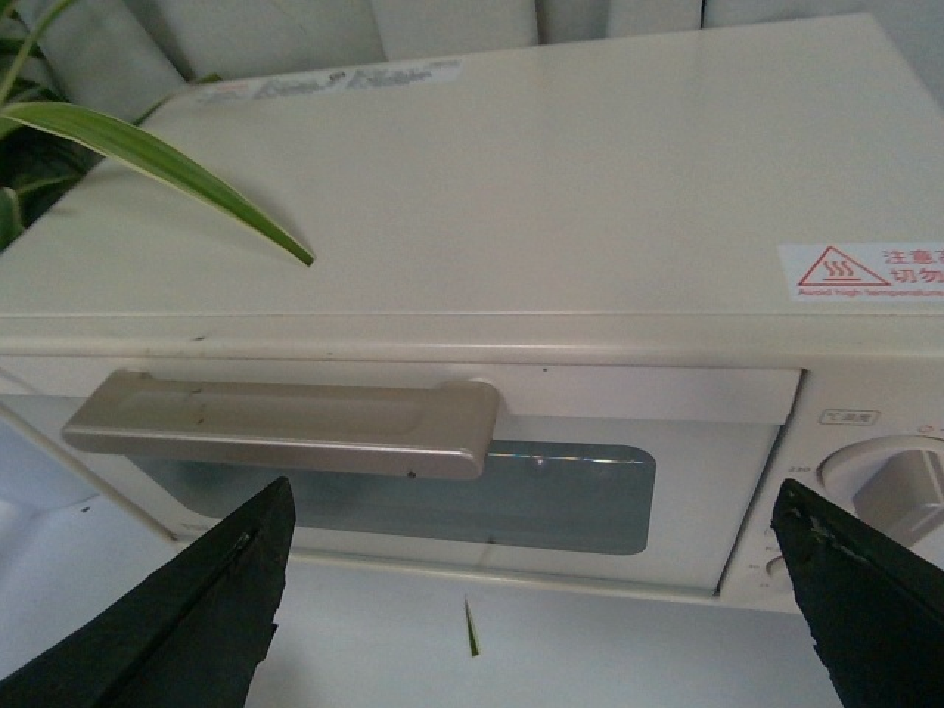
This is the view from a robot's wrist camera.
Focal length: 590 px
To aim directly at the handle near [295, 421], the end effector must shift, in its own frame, down.
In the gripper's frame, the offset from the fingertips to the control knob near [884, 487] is 106 mm right, 42 mm down and 47 mm forward.
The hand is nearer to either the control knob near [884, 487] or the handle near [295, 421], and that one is the handle.
